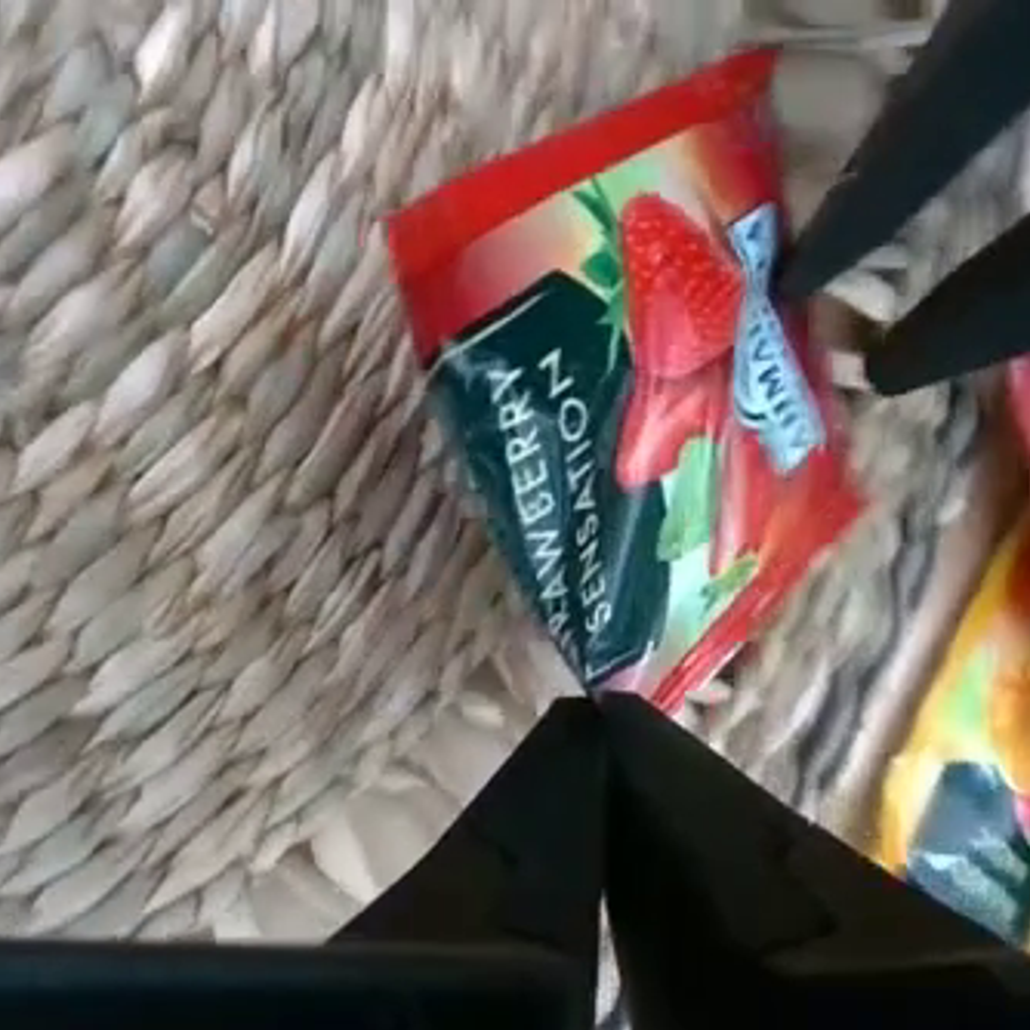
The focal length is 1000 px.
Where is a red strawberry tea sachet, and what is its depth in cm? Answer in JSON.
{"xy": [633, 433], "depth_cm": 11.2}
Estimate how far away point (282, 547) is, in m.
0.10
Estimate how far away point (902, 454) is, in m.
0.15
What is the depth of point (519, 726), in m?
0.12
